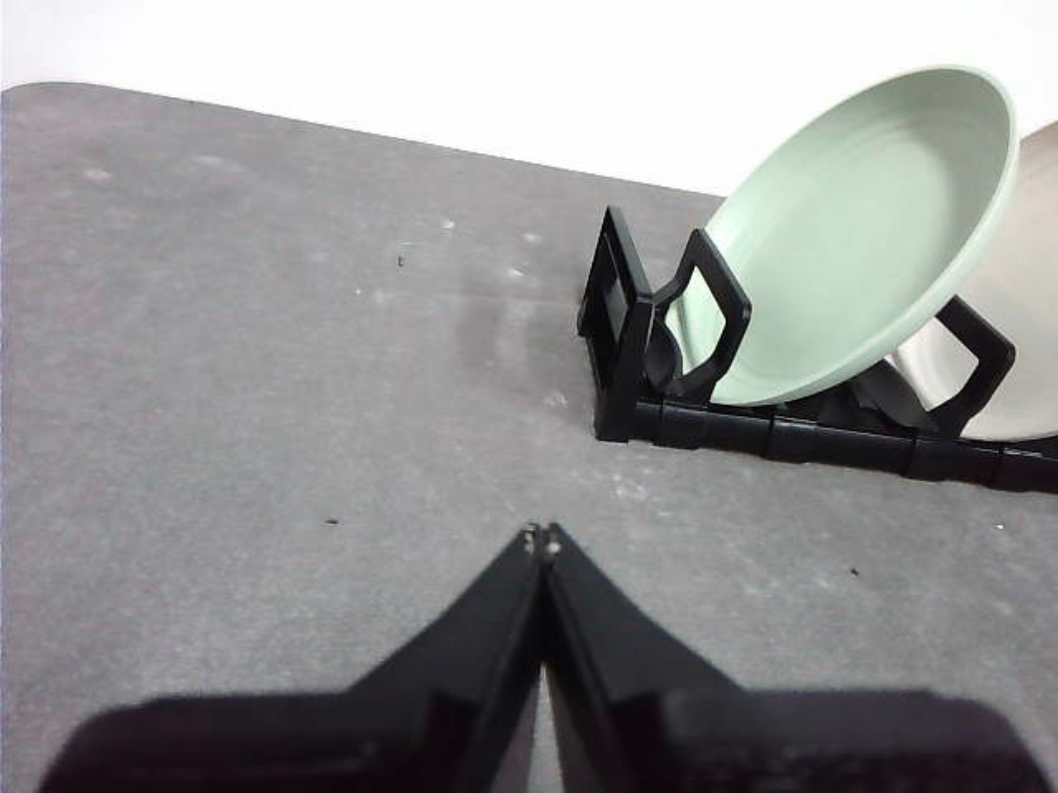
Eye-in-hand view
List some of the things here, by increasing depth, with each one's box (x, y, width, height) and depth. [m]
1. light green plate: [666, 68, 351, 337]; 0.389 m
2. black dish rack: [577, 207, 481, 287]; 0.411 m
3. white plate: [894, 122, 164, 317]; 0.431 m

